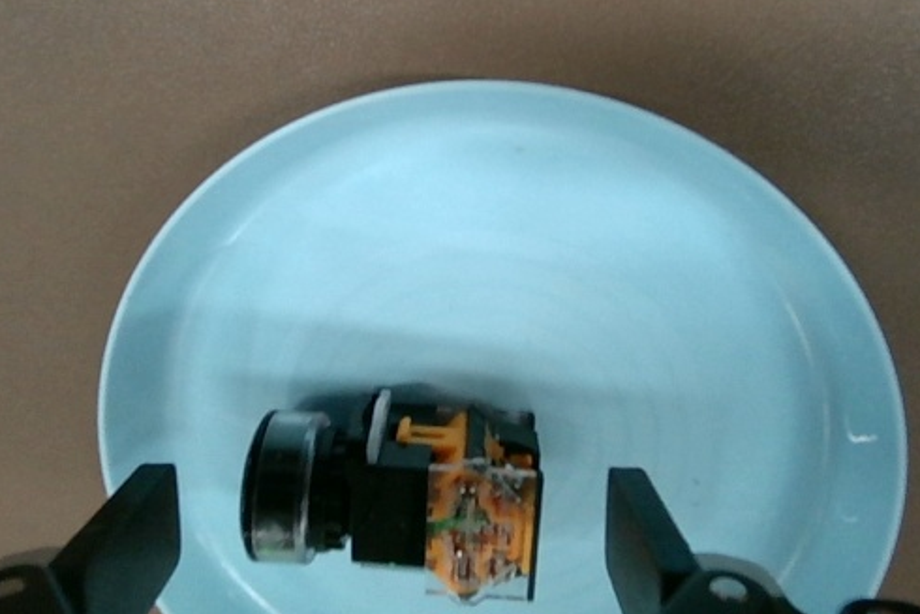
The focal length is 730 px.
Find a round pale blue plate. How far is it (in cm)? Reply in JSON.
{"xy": [547, 250], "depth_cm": 16.8}
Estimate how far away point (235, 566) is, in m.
0.200
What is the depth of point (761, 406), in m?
0.170
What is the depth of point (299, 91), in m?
0.170
